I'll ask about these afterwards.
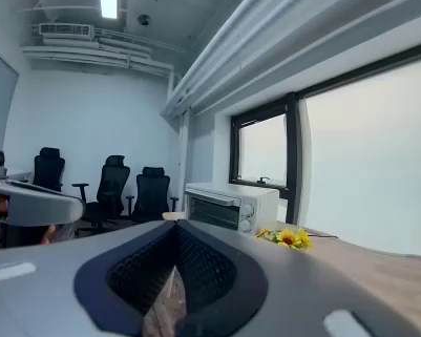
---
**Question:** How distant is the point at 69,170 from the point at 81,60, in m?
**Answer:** Estimated: 1.81 metres.

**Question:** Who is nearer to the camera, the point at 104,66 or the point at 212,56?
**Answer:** The point at 212,56 is in front.

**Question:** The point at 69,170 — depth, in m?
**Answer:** I'd say 1.90 metres.

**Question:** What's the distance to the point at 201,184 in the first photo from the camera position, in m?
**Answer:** Roughly 0.93 metres.

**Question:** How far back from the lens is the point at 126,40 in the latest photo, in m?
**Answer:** Approximately 1.84 metres.

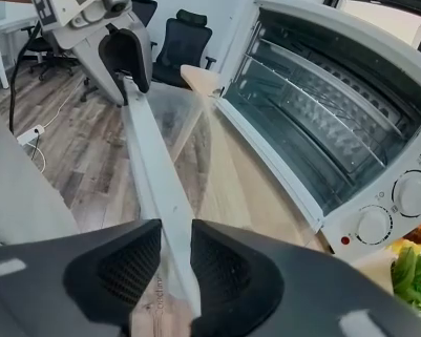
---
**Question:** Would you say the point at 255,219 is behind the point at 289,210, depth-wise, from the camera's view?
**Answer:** no

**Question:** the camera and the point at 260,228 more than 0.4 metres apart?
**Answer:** no

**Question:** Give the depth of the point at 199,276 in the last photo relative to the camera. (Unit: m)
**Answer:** It's about 0.10 metres away.

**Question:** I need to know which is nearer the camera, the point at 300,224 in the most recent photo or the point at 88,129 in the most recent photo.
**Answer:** It looks like the point at 300,224 in the most recent photo is nearer.

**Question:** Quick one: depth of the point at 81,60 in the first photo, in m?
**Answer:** Maybe 1.56 metres.

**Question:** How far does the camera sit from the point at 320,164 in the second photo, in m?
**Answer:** About 0.39 metres from the camera.

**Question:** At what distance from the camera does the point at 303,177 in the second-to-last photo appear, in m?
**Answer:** 1.35 metres or so.

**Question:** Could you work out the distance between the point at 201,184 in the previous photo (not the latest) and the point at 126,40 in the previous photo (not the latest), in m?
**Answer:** approx 2.71 metres

